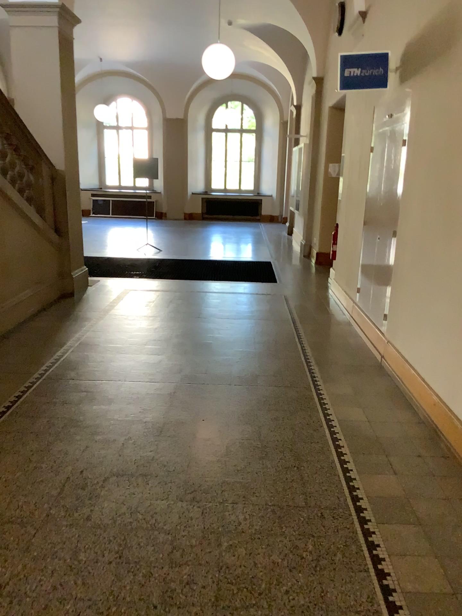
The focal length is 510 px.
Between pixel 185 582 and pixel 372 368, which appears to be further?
pixel 372 368

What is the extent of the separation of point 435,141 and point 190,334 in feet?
8.58

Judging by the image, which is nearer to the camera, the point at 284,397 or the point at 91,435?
the point at 91,435

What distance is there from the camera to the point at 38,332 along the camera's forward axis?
15.5ft

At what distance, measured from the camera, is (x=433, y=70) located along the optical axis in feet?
11.5

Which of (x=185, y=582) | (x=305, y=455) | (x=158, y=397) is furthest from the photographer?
(x=158, y=397)

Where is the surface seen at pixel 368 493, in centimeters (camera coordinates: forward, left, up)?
(253, -68, -95)

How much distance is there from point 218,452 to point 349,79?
3.37 meters

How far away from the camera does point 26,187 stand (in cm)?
493

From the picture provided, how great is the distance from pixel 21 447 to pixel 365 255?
11.0 ft

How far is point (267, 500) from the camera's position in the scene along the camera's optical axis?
2465 millimetres

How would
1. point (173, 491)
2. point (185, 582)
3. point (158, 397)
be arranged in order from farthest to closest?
point (158, 397) → point (173, 491) → point (185, 582)

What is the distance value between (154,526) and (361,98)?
3880 millimetres

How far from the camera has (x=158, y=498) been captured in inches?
96.7

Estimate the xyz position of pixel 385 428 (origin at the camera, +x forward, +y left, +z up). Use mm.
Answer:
(3205, -971, -796)

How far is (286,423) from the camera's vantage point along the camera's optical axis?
324 centimetres

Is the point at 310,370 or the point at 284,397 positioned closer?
the point at 284,397

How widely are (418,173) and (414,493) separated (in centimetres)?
221

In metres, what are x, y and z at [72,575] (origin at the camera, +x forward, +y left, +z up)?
(1.98, 0.61, -1.06)

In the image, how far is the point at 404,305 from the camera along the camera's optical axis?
363cm

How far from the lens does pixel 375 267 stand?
4.64 metres

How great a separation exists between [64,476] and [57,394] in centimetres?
103

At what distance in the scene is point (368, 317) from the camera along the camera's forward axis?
183 inches
